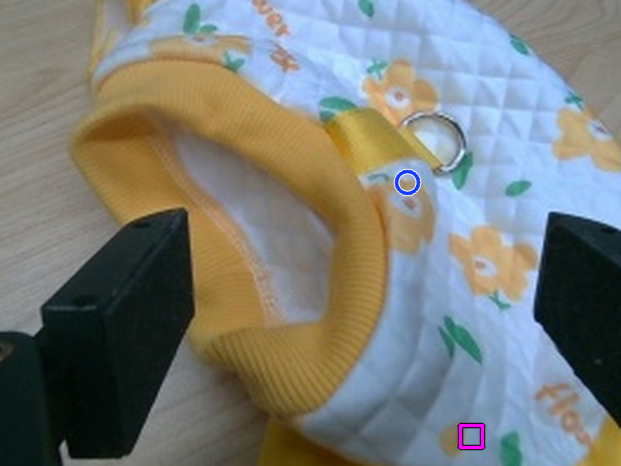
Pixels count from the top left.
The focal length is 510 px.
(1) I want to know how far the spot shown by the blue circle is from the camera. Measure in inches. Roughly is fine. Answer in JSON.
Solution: {"result_in": 5}
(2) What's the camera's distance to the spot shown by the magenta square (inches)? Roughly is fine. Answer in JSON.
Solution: {"result_in": 5}
